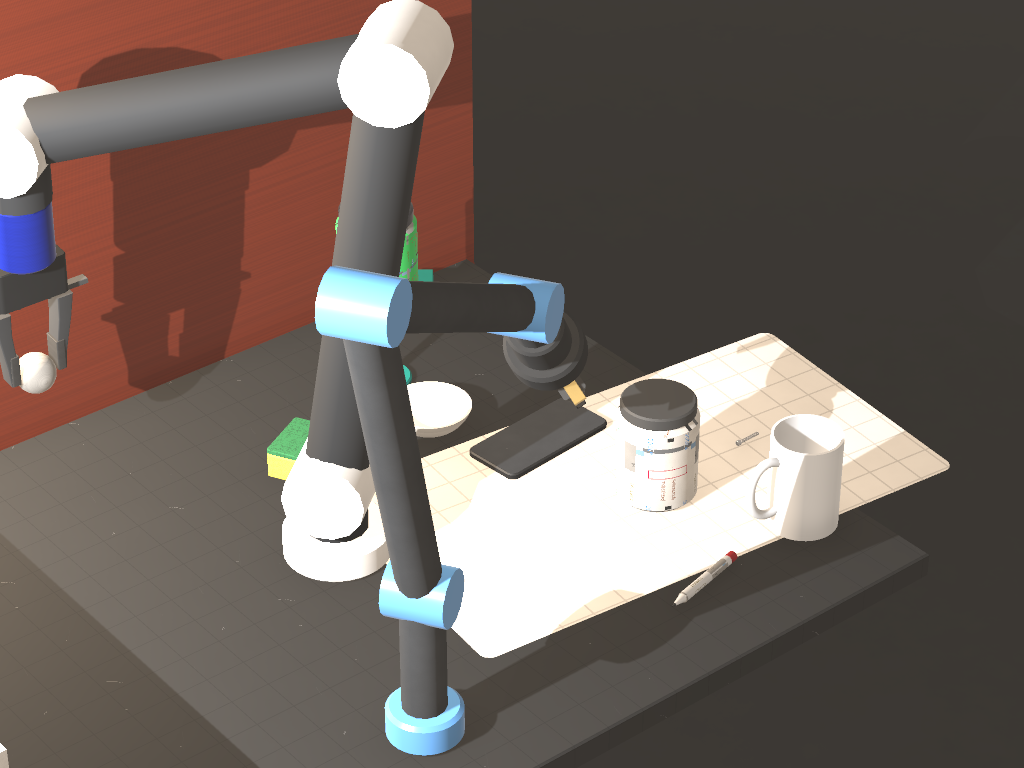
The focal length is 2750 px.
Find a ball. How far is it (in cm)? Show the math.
Location: (37, 372)
Edge pixels: (37, 352), (39, 392)
Span in pixels = sqrt((39 - 37)^2 + (392 - 352)^2) = 40 px
Real span: about 4.1 cm
Distance from the camera = focal length * real span / span in pixels = 2750 * 4.1 / 40 = 281.9 cm
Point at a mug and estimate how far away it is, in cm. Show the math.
Location: (801, 478)
Edge pixels: (789, 538), (799, 414)
Span in pixels = sqrt((799 - 789)^2 + (538 - 414)^2) = 124 px
Real span: about 13.0 cm
Distance from the camera = focal length * real span / span in pixels = 2750 * 13.0 / 124 = 288.3 cm
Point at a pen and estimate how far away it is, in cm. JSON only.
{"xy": [706, 578], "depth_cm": 279.5}
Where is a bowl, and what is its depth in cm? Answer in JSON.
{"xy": [438, 407], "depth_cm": 306.3}
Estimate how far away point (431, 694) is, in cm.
256.0
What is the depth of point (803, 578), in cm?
281.1
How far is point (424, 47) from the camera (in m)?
2.486
